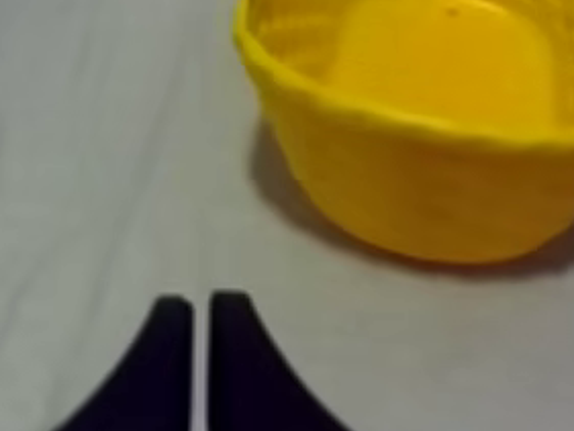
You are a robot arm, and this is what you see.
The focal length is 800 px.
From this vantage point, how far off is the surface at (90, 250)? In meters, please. Its depth is about 0.366 meters.
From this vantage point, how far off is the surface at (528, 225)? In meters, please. Its depth is about 0.322 meters.
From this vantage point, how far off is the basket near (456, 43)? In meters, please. Its depth is about 0.443 meters.
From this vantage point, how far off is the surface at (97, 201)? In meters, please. Its depth is about 0.383 meters.
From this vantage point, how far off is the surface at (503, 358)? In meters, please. Its depth is about 0.336 meters.
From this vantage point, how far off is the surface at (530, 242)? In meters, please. Its depth is about 0.339 meters.
